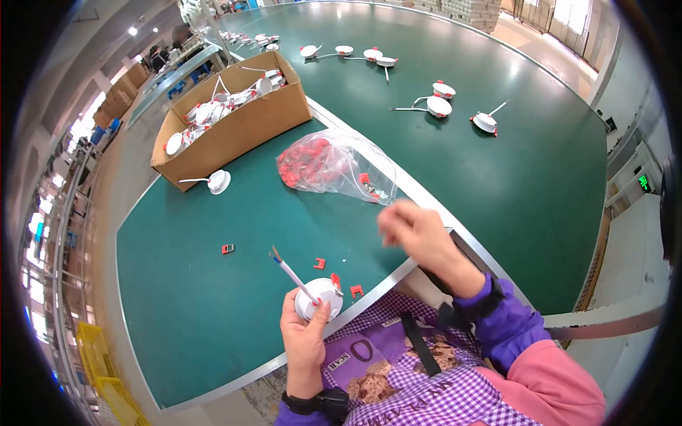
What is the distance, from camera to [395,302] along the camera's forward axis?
1.536 ft

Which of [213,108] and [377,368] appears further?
[213,108]

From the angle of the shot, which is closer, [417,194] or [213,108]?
[417,194]

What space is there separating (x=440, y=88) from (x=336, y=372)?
0.785 metres

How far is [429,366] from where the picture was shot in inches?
10.54

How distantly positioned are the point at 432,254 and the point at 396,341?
22.6 centimetres

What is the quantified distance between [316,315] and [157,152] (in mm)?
615

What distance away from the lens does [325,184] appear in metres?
0.439

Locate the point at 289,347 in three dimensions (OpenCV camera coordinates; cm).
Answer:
(-7.5, 18.5, 24.3)

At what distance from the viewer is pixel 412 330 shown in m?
0.369

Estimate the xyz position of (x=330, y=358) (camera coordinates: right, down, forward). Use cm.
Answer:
(-3.2, 31.5, 38.2)

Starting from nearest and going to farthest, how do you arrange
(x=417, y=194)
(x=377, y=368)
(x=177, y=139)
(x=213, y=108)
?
1. (x=377, y=368)
2. (x=417, y=194)
3. (x=177, y=139)
4. (x=213, y=108)

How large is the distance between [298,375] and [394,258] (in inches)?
10.05

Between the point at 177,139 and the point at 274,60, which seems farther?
the point at 274,60

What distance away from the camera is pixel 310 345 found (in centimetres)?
23.7

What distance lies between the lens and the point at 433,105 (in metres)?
0.507

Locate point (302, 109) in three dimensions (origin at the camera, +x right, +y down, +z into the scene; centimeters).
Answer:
(-11.1, -25.4, 50.2)

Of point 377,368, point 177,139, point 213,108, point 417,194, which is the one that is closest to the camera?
point 377,368

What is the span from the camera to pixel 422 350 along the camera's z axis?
30.7cm

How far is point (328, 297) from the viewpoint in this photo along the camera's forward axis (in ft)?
0.916

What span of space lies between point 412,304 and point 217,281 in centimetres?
43.9

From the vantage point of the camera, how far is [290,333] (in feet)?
0.823

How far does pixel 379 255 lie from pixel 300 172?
23.4 centimetres
